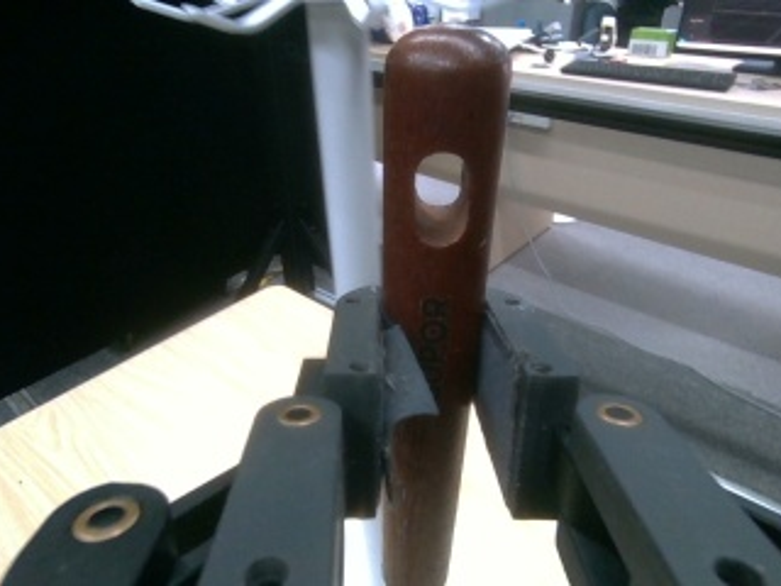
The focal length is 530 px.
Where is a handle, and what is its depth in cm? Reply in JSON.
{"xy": [447, 64], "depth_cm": 7.7}
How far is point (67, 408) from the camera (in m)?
0.581
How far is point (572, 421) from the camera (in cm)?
7.4
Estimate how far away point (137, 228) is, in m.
1.361
